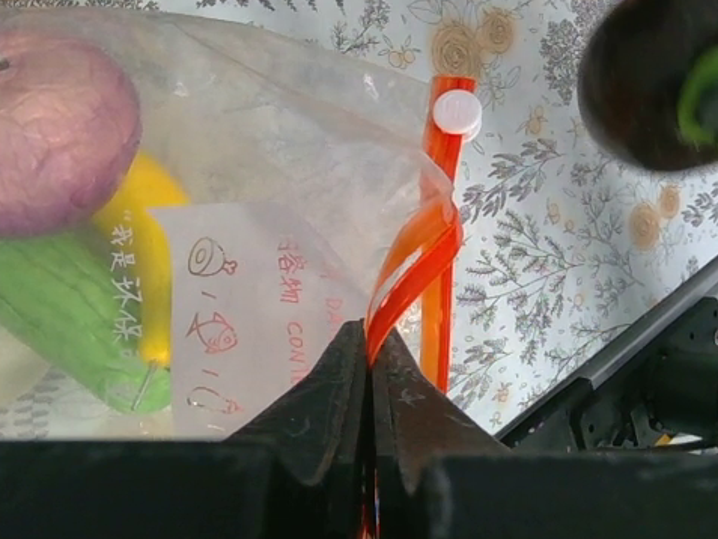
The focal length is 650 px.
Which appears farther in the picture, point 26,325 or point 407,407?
point 26,325

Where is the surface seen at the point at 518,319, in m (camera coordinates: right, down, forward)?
(0.107, 0.034, 0.432)

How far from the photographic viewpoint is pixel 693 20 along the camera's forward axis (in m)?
0.180

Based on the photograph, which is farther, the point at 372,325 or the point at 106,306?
the point at 106,306

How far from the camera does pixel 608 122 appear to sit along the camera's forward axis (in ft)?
0.656

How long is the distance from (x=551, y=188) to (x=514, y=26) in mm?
113

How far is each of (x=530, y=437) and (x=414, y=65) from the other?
9.96 inches

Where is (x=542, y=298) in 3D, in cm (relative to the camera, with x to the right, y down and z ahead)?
(12.7, 2.0, 44.5)

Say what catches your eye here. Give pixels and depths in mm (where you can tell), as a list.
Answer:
- yellow banana [140, 196]
- purple ball [3, 128]: 199 mm

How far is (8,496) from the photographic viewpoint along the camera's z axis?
0.033 m

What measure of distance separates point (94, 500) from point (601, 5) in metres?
0.525

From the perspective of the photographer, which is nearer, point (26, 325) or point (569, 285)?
point (26, 325)

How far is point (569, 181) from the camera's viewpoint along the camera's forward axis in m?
0.456

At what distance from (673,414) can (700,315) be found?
0.342ft

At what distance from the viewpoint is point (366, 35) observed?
0.363m

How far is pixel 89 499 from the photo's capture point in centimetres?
3.3

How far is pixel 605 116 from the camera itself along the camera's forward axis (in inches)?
7.88

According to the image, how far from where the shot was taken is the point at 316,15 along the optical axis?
0.346 meters
